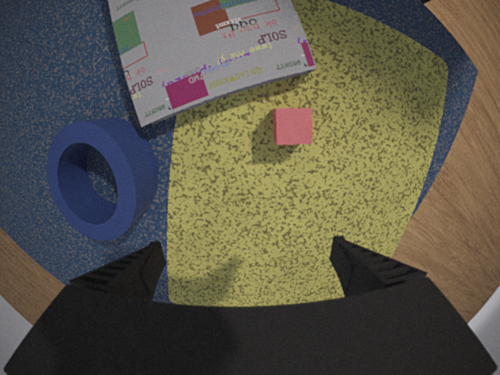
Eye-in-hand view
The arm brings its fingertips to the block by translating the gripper 0.034m right, 0.064m up and 0.066m forward.
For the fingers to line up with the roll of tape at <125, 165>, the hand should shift 0.092m left.
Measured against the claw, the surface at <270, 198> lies right.
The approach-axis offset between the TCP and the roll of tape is 0.047m.
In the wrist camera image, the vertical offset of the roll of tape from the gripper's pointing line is 0.040m up.
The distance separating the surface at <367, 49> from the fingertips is 0.204m.
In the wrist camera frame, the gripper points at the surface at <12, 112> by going up.
